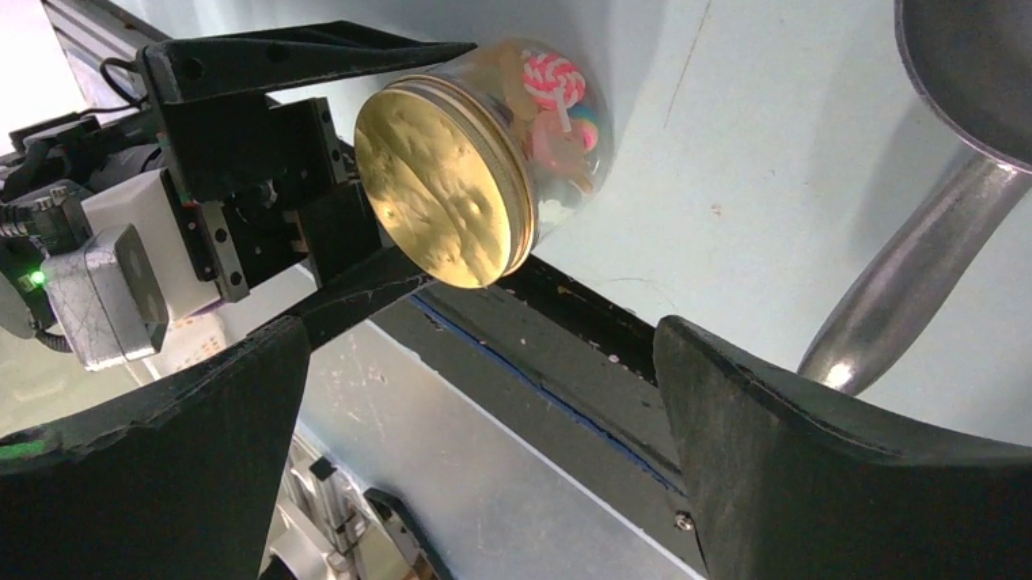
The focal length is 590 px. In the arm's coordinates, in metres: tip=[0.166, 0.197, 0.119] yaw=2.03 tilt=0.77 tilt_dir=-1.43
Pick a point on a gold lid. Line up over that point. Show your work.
Gold lid: pixel (439, 159)
Going straight down, the gripper lands at: (688, 162)
Error right in the picture ~ -0.061 m
Error up in the picture ~ 0.007 m
Picture right, in the arm's axes = (cos(yaw), sin(yaw)) = (cos(2.03), sin(2.03)) = (-0.443, 0.896)
Picture up, in the arm's axes = (-sin(yaw), cos(yaw)) = (-0.896, -0.443)
Move = error right * picture right + error up * picture up = -0.061 * (-0.443, 0.896) + 0.007 * (-0.896, -0.443) = (0.021, -0.058) m
New position = tip + move = (0.166, 0.197) + (0.021, -0.058) = (0.187, 0.139) m
Length of the move = sqrt(0.021**2 + (-0.058)**2) = 0.062 m
Lined up before moving (within 0.02 m)? 0.062 >= 0.02, so no
